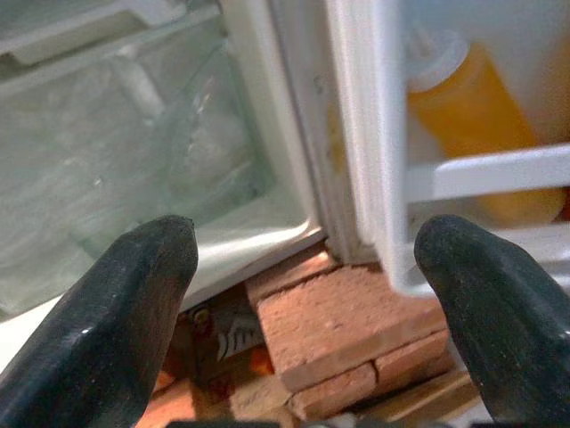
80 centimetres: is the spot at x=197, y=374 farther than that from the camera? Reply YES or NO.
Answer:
NO.
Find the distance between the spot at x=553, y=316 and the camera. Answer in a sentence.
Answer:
In this image, the depth of the spot at x=553, y=316 is roughly 5.8 centimetres.
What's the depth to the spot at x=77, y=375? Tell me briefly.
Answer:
The depth at the spot at x=77, y=375 is 5.5 centimetres.
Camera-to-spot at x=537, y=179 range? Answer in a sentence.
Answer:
The camera is separated from the spot at x=537, y=179 by 20.3 centimetres.
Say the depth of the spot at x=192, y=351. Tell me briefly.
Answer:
The depth of the spot at x=192, y=351 is 60.5 centimetres.
